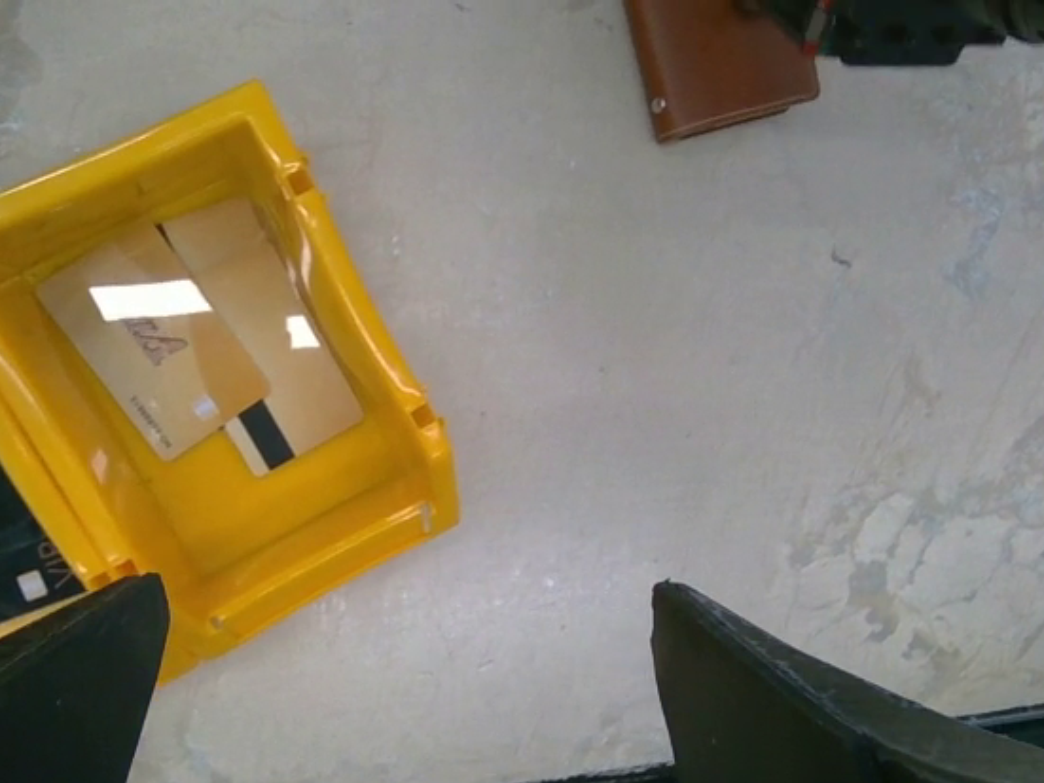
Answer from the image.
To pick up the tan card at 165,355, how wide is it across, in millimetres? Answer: approx. 53 mm
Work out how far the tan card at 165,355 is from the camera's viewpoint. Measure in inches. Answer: approx. 13 in
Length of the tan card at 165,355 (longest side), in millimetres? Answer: approx. 83 mm
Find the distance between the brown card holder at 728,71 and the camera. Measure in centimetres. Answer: approx. 36 cm
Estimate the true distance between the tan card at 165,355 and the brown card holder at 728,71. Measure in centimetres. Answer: approx. 27 cm
